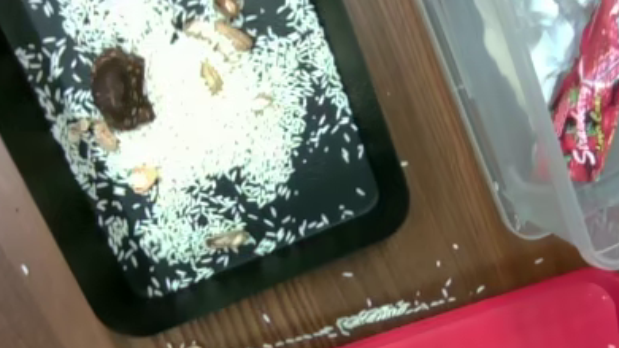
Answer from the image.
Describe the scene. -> A black tray holding scattered white rice-like grains, a dark brown object and several small tan pieces sits on a wooden surface. To the right is a clear plastic container with a red wrapper inside, and part of a red object shows at the bottom right. Some of the grains have spilled outside the tray.
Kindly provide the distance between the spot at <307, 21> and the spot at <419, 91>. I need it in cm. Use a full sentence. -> The Euclidean distance from the spot at <307, 21> to the spot at <419, 91> measures 8.3 centimetres.
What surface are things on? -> They are on a brown wooden surface.
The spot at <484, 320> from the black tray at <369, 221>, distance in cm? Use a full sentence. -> In the real scene, the spot at <484, 320> and the black tray at <369, 221> are separated by 11.4 centimetres, point to point.
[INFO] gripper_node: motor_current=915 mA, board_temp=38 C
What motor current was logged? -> 915 mA
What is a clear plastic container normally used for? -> It is normally used for storing things while keeping them visible.
